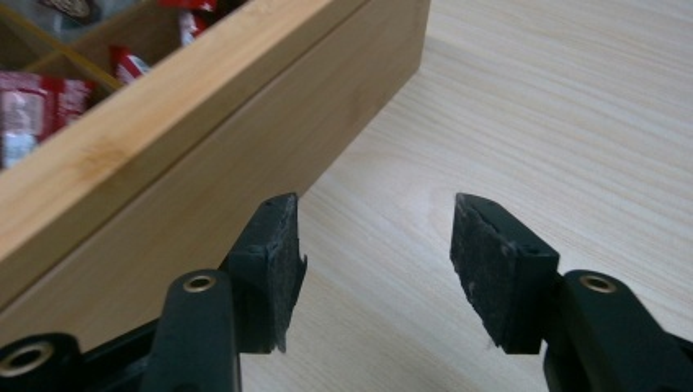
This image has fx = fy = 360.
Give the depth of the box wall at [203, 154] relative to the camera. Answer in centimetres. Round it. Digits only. 11
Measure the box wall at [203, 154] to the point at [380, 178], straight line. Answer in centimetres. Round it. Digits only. 10
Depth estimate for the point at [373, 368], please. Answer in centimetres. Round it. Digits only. 14
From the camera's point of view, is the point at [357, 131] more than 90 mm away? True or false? True
